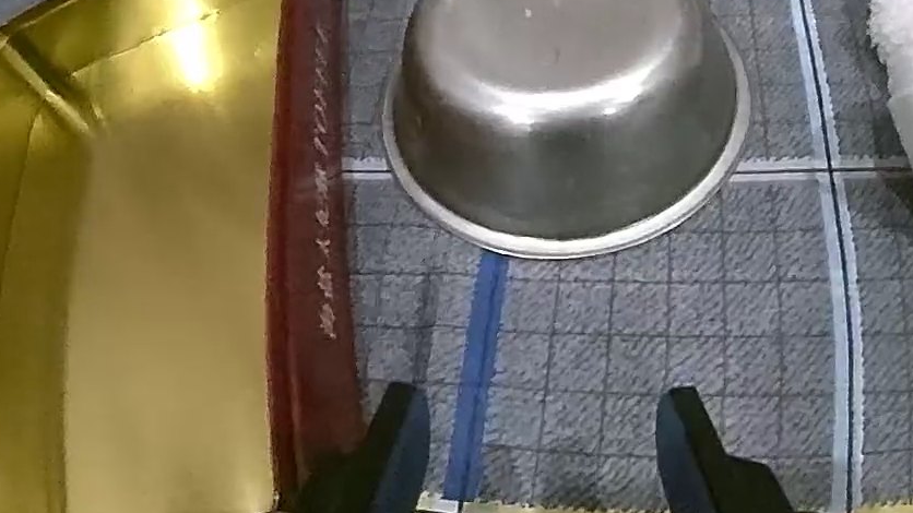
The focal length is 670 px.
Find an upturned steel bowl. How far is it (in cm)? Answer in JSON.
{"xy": [569, 91], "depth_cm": 18.2}
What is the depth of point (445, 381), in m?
0.187
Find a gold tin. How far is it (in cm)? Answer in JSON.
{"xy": [116, 234], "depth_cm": 23.2}
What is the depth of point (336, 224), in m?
0.208
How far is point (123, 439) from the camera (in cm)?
19.2
